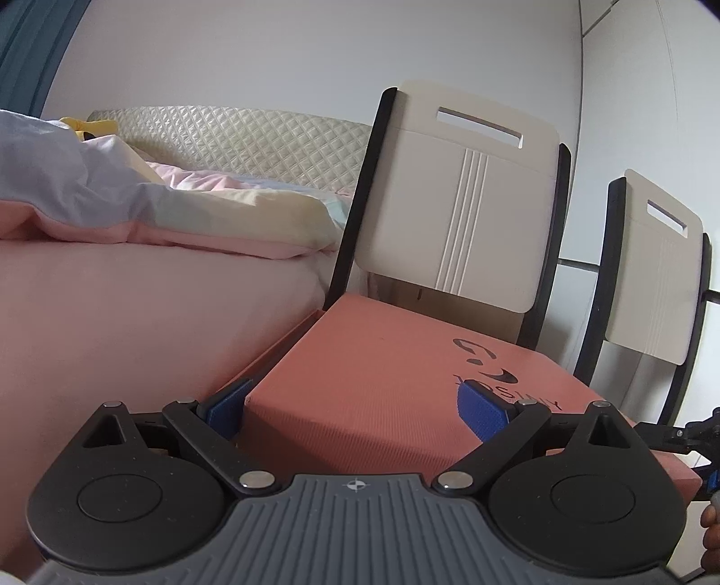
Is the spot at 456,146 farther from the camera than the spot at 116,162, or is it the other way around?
spot at 456,146

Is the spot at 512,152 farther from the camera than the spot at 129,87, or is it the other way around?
spot at 129,87

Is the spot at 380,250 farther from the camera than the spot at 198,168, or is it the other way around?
spot at 198,168

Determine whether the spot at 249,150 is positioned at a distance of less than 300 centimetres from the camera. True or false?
True

